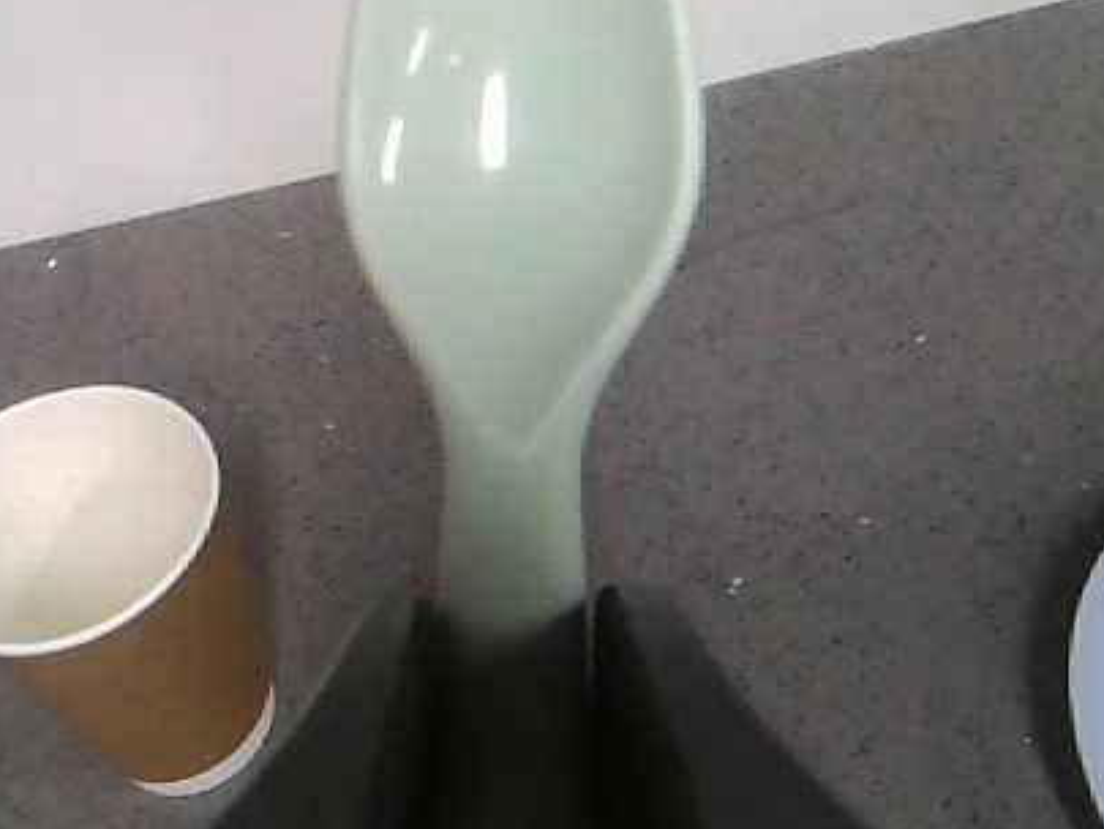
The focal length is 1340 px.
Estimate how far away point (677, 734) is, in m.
0.091
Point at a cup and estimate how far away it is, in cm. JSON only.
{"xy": [66, 552], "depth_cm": 42.0}
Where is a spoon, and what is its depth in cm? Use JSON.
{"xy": [522, 96], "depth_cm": 11.7}
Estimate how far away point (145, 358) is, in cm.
58.4
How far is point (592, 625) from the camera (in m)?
0.111
